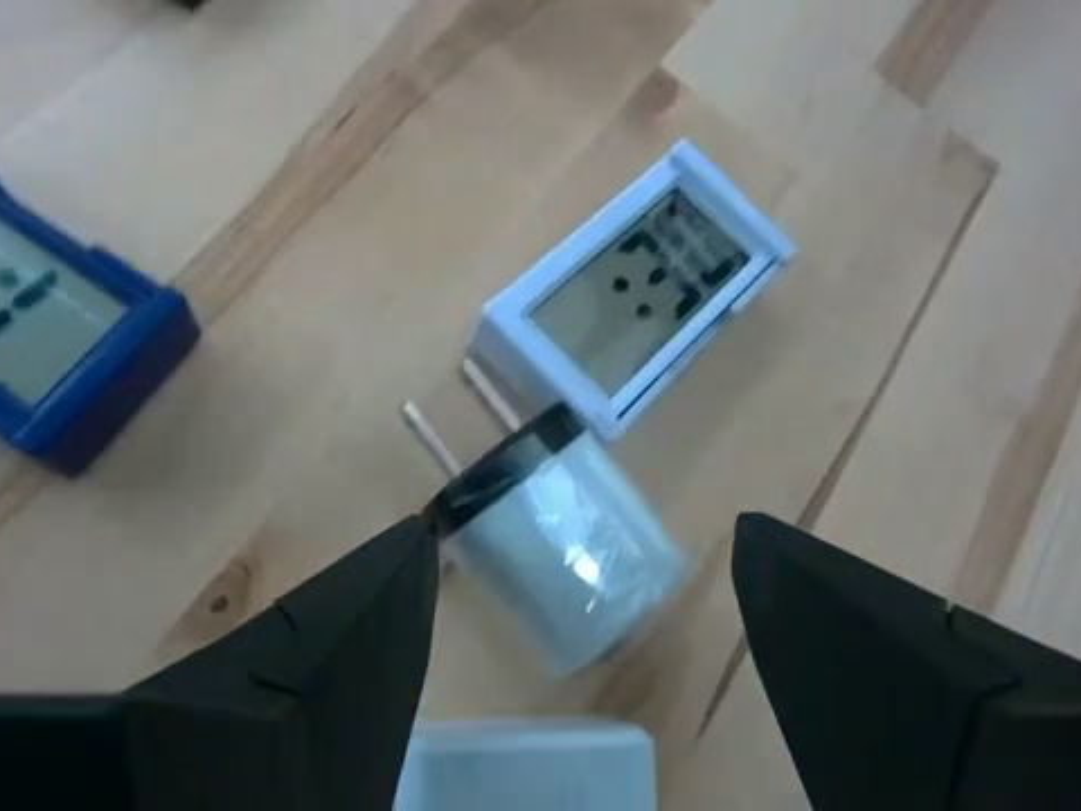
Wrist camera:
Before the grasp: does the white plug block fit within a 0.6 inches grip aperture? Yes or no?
no
